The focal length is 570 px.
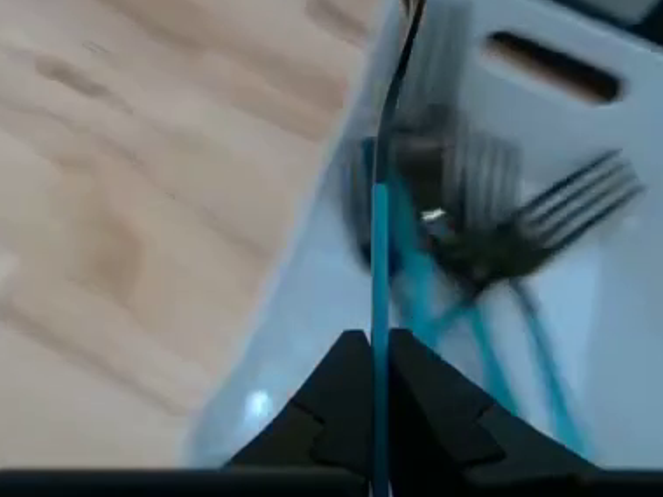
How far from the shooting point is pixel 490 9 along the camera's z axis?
0.20 metres

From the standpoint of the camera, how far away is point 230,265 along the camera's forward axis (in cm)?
22.4

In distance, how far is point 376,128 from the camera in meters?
0.23

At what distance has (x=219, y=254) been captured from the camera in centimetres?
22.5

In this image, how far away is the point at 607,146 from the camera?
228mm

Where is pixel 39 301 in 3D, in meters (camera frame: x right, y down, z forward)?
(-0.107, 0.019, 0.205)

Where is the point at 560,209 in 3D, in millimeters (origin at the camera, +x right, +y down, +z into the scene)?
(96, -16, 238)

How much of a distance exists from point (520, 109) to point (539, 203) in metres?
0.04

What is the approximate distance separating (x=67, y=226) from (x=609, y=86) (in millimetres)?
270

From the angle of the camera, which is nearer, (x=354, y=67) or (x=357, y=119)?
(x=357, y=119)

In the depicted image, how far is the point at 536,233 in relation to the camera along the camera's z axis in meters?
0.24

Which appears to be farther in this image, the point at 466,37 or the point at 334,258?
the point at 334,258

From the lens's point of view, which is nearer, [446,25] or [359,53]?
[446,25]

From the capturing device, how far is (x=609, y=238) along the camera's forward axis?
0.24 meters

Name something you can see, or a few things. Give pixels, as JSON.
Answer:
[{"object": "fork", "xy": [380, 202]}]

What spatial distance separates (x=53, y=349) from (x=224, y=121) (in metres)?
0.12

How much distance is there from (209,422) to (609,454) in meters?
0.14

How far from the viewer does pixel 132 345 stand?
20.4cm
